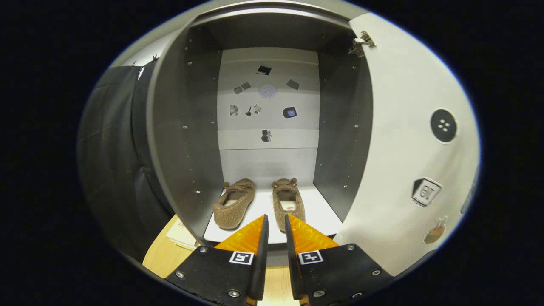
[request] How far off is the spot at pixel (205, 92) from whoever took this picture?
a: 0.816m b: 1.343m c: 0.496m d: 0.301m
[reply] d
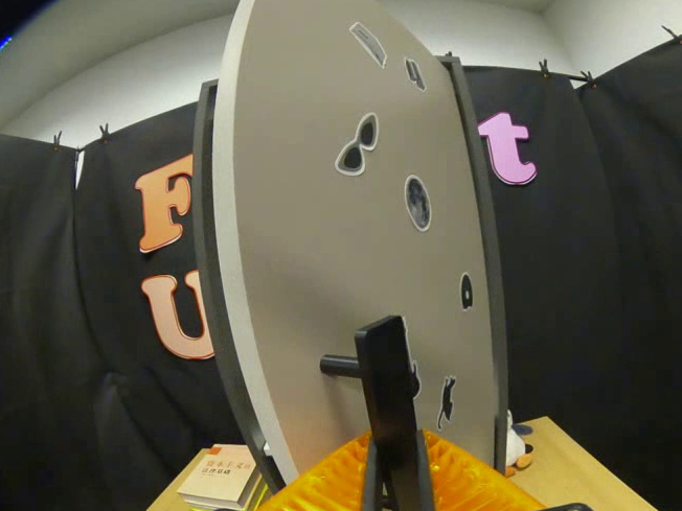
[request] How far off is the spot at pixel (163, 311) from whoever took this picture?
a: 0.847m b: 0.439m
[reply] a
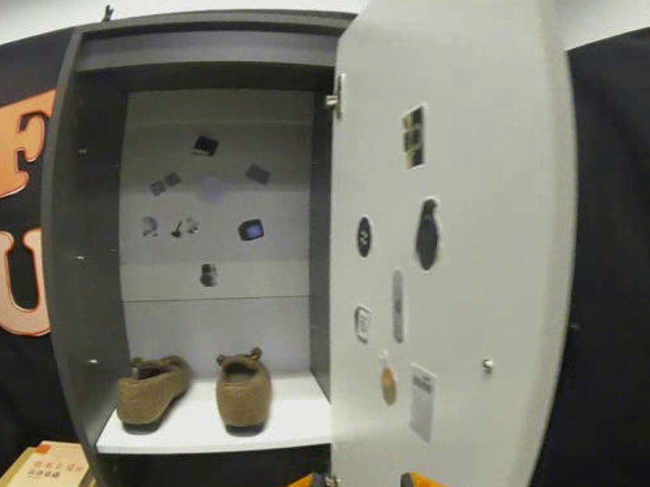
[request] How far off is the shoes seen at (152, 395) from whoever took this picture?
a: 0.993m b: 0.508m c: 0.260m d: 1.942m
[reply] b
